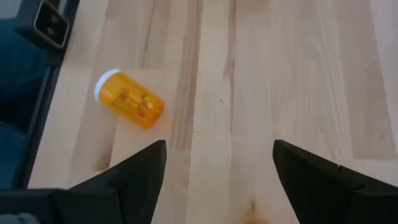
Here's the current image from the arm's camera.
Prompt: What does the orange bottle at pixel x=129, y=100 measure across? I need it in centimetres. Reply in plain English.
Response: A gripper closing on the orange bottle at pixel x=129, y=100 needs an opening of about 4.4 centimeters.

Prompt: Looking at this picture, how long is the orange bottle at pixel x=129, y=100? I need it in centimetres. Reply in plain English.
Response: The estimate for the length of the orange bottle at pixel x=129, y=100 is 8.5 centimeters.

